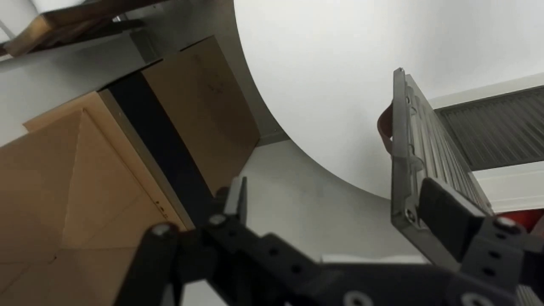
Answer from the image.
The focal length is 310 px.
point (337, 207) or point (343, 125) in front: point (343, 125)
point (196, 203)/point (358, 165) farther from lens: point (196, 203)
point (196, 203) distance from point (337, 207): 451 mm
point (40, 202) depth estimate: 696 mm
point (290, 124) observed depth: 722 mm
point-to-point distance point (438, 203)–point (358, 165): 602 mm
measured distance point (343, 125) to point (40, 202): 695 mm
